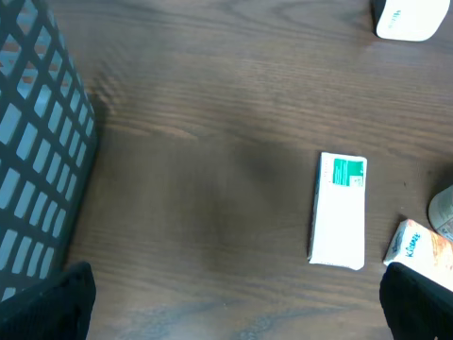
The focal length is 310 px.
Which way is the white box at column 336, row 249, left or right of the gripper jaws? Reply in plain English.
Confirmed: right.
Where along the depth axis is the white box at column 336, row 249, counting from the camera (centimetres)? Reply in plain English.
Its depth is about 30.4 centimeters.
